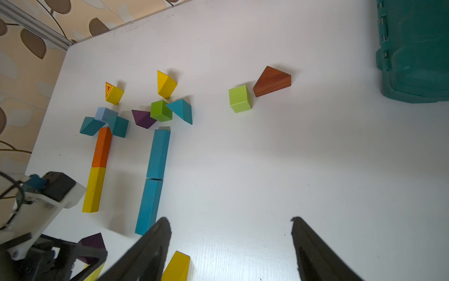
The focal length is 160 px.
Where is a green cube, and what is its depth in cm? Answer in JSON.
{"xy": [239, 94], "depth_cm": 25.8}
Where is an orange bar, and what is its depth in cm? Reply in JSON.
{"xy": [105, 135], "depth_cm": 37.6}
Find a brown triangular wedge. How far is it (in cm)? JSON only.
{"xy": [275, 80], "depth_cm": 24.2}
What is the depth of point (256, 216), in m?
0.233
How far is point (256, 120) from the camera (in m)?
0.267
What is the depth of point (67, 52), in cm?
58.7
